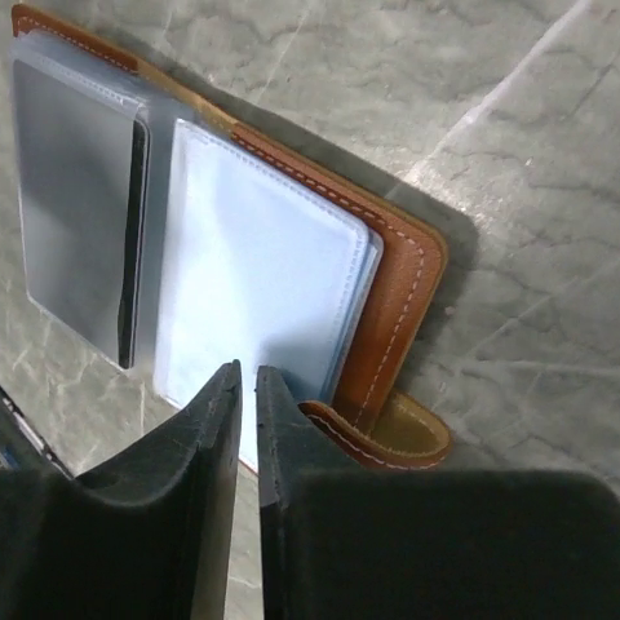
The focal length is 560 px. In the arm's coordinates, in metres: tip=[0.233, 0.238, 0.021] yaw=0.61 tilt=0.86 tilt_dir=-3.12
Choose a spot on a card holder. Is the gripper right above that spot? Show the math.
Card holder: at (379, 425)
Going straight down, the gripper lands at: (277, 361)
Gap right in the image ≈ 0.038 m
Gap up in the image ≈ 0.000 m
Image right, in the arm's axes = (cos(yaw), sin(yaw)) = (cos(0.61), sin(0.61)) = (0.820, 0.573)
Image up, in the arm's axes = (-sin(yaw), cos(yaw)) = (-0.573, 0.820)
Move = gap right × image right + gap up × image up = 0.038 × (0.820, 0.573) + 0.000 × (-0.573, 0.820) = (0.031, 0.022) m
Goal = tip + move = (0.233, 0.238) + (0.031, 0.022) = (0.264, 0.260) m
Distance to move = √(0.031² + 0.022²) = 0.038 m
Lined up (within 0.02 m)? 0.038 ≥ 0.02, so no
